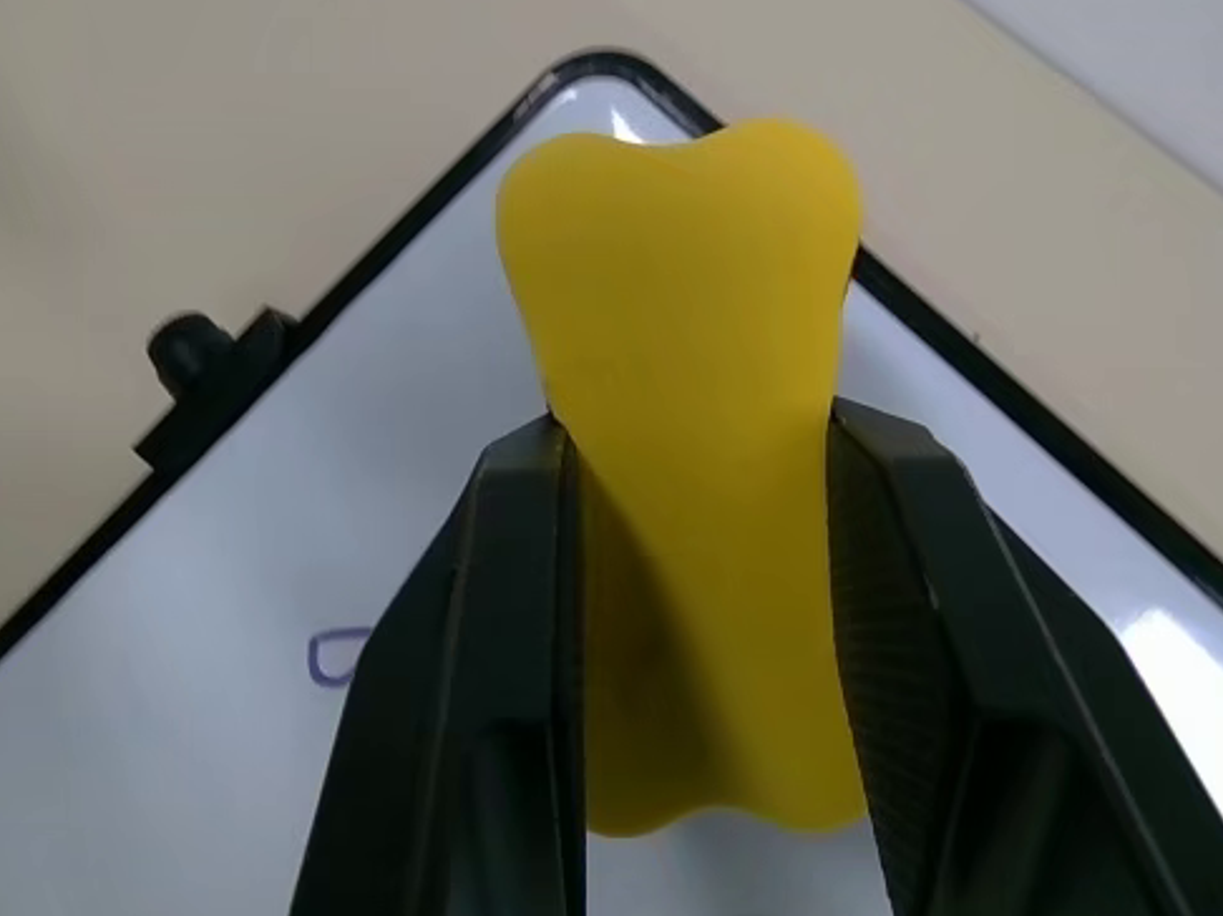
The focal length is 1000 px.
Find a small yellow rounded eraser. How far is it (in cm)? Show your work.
Position in the image: (690, 454)
Edge pixels: (674, 145), (698, 811)
Size in the image = √((698 − 674)² + (811 − 145)²) = 666 px
True size ≈ 6.3 cm
Distance from the camera = focal length × true size ÷ size in the image = 1000 × 6.3 ÷ 666 = 9.5 cm
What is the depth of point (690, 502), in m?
0.092
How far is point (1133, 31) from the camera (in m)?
0.154
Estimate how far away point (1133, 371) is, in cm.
13.6
